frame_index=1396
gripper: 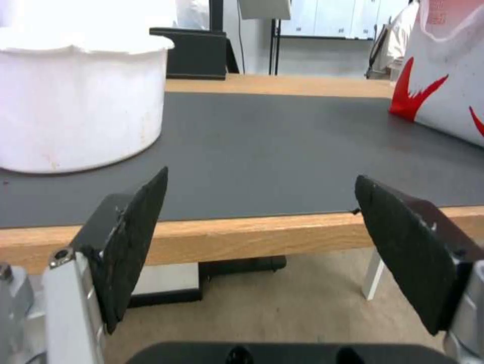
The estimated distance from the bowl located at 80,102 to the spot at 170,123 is 16.7 centimeters.
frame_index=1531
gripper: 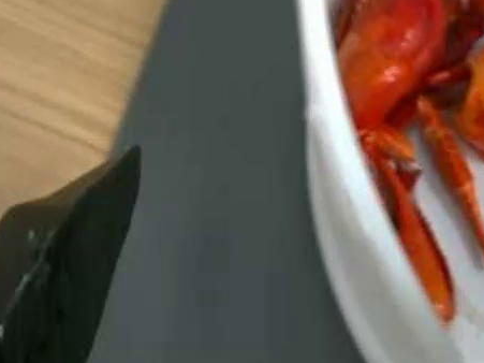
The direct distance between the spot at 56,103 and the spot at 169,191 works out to 5.2 centimeters.
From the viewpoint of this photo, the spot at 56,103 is 21.0 centimeters away.
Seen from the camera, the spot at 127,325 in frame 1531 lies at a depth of 18.8 centimeters.
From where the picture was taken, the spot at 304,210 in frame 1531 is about 20.6 centimeters away.
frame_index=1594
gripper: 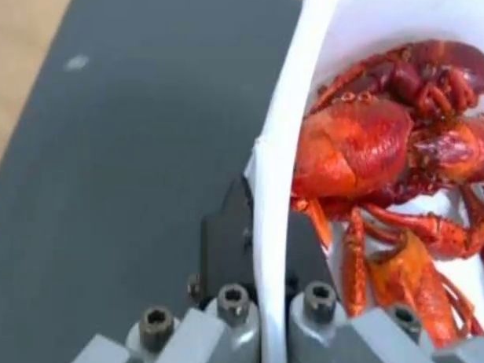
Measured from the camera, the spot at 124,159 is 27.7 centimeters away.
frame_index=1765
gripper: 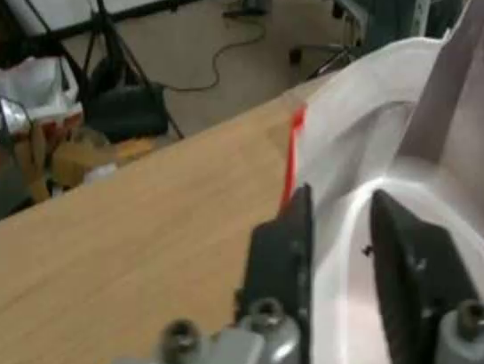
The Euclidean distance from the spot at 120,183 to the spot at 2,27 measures 201.6 centimeters.
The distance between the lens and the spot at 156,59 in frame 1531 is 21.8 centimeters.
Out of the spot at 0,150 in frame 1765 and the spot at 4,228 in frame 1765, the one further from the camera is the spot at 0,150 in frame 1765.
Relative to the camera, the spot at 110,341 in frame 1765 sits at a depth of 45.9 centimeters.
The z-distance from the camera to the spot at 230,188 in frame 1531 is 20.5 centimeters.
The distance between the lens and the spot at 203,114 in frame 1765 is 218.6 centimeters.
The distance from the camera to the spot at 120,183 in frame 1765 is 61.5 centimeters.
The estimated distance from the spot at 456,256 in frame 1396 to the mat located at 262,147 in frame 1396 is 27.9 centimeters.
